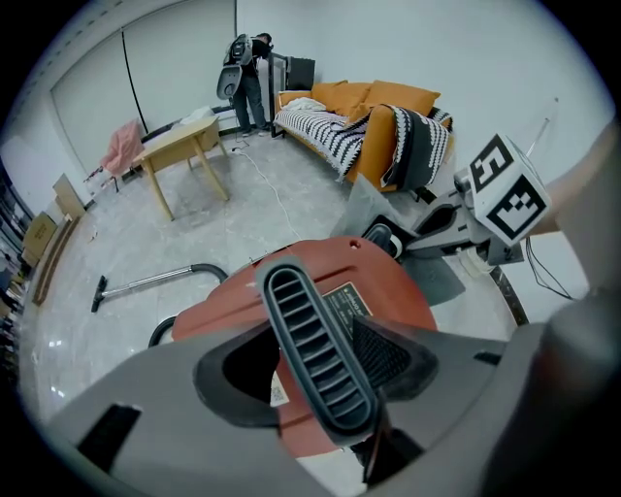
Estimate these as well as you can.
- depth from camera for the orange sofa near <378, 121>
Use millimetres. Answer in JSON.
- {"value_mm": 419}
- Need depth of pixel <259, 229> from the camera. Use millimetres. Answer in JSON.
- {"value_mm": 735}
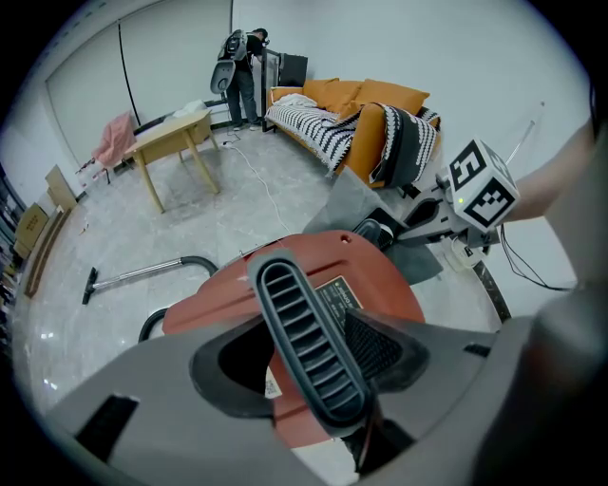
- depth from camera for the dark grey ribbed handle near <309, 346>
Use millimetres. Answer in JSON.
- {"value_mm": 67}
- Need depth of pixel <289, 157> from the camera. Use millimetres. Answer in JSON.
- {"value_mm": 1185}
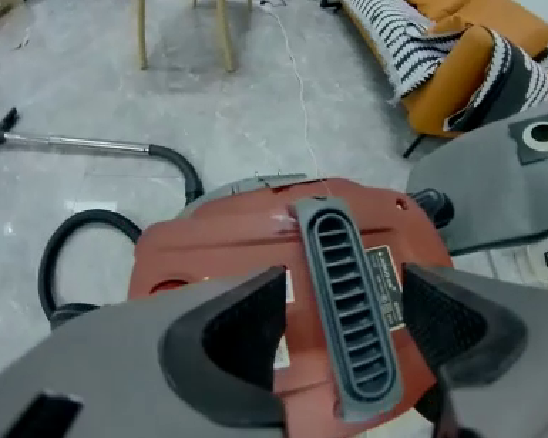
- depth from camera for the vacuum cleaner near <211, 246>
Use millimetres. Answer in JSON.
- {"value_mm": 155}
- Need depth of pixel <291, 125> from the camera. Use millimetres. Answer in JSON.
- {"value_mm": 756}
